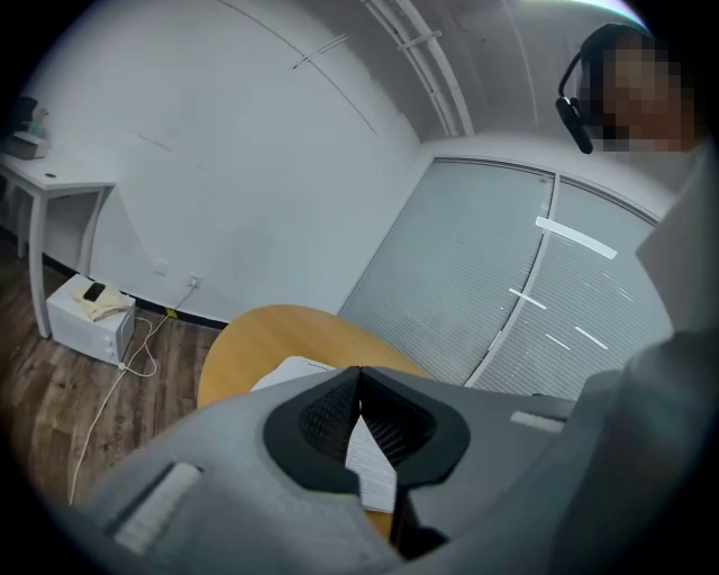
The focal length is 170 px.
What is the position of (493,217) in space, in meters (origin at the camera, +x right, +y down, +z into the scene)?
(0.937, -0.472, 0.941)

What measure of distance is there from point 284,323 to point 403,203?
1.44m

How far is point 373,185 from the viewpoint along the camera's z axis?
57.25 inches

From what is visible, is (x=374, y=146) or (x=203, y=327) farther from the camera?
(x=374, y=146)

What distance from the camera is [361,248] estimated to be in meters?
1.56

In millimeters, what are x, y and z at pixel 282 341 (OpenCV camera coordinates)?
(-211, 159, 441)

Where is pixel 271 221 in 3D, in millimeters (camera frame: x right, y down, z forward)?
(-620, -459, 1101)

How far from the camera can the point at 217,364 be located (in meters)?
0.25

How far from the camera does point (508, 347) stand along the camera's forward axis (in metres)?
0.70

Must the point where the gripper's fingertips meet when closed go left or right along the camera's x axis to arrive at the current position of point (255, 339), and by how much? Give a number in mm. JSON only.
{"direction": "left", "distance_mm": 264}

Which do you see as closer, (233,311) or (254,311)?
(254,311)

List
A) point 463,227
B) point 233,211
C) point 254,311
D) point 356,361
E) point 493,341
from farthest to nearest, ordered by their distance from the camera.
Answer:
1. point 463,227
2. point 233,211
3. point 493,341
4. point 356,361
5. point 254,311

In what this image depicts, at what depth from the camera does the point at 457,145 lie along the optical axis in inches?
50.45

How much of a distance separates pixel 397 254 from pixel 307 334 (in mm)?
1016

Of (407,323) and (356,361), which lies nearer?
(356,361)

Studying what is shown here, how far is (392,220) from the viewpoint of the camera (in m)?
1.46

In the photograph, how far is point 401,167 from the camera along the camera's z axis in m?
1.55

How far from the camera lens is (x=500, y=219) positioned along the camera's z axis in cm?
90.8

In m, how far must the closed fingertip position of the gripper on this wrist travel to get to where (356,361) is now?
0.52

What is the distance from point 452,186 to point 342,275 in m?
1.26

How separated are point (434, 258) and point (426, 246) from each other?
0.13m

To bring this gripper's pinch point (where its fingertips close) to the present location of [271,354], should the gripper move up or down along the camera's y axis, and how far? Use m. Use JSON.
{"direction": "down", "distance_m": 0.113}

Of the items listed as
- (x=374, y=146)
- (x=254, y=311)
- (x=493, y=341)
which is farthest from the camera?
(x=374, y=146)

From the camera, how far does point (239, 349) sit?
0.32 metres

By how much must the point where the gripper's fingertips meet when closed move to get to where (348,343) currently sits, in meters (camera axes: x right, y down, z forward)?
(-0.046, 0.189, 0.582)

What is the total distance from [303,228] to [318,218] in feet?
0.48

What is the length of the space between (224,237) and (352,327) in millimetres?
1037
